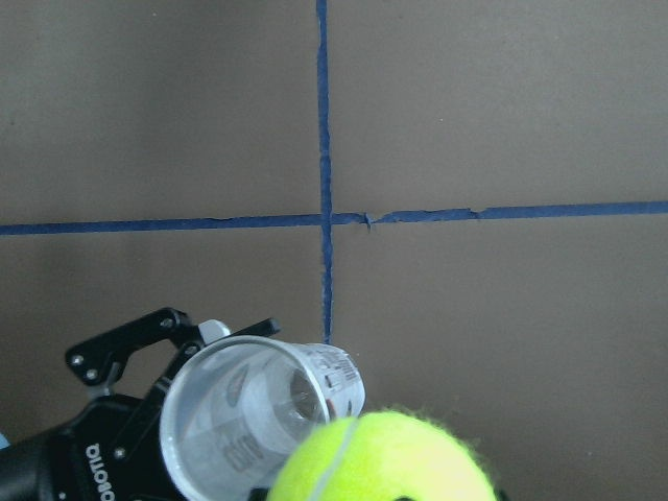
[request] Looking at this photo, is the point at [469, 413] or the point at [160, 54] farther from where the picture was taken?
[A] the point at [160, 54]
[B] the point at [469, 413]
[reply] A
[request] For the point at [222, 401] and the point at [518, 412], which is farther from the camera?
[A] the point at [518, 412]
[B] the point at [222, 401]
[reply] A
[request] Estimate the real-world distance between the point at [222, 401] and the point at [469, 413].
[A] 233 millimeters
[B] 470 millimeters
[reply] A
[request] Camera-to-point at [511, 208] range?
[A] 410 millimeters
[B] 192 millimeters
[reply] A
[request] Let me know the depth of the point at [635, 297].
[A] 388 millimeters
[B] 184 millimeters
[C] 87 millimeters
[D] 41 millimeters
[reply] A
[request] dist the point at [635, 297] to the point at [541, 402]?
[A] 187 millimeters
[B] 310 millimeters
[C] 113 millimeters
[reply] C
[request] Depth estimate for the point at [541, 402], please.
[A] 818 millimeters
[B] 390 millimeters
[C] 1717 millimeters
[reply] B
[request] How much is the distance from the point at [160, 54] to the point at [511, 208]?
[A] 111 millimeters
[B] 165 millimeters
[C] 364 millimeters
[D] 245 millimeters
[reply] C
